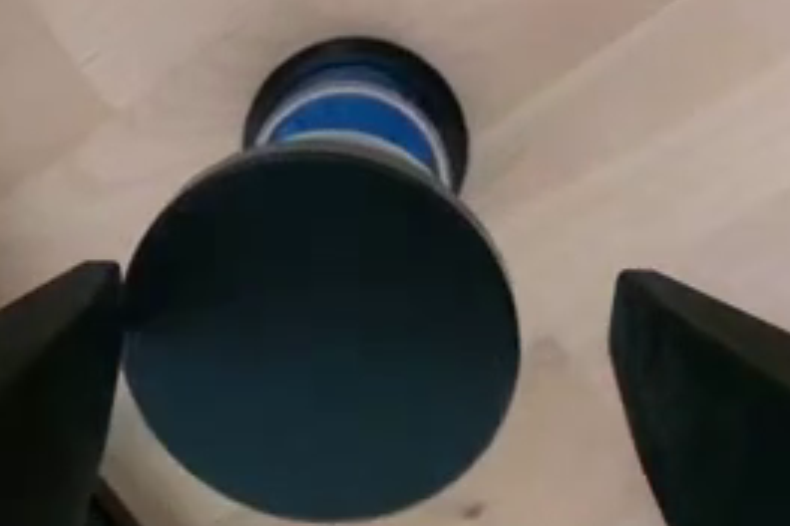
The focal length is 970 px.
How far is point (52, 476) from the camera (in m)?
0.084
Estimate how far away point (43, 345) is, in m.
0.082
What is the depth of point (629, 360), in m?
0.101
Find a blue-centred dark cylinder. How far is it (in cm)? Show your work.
Location: (318, 363)
Endpoints: (132, 338), (488, 242)
Span in pixels = √((488 - 132)² + (338 - 242)²) = 369 px
Physical span ≈ 4.0 cm
Depth = focal length · physical span / span in pixels = 970 · 4.0 / 369 = 10.5 cm
